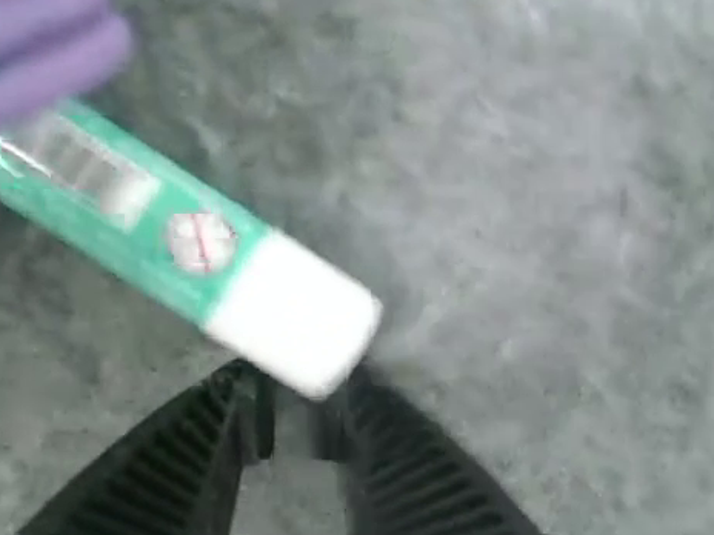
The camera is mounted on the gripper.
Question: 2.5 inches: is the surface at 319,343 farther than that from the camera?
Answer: Yes

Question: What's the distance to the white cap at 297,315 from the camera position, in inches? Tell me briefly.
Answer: Around 4.2 inches.

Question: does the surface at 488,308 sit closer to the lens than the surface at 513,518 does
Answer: No

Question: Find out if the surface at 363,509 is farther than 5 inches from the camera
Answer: No

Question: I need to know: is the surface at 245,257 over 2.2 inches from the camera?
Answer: Yes

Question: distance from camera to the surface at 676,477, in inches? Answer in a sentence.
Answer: I'd say 5.2 inches.

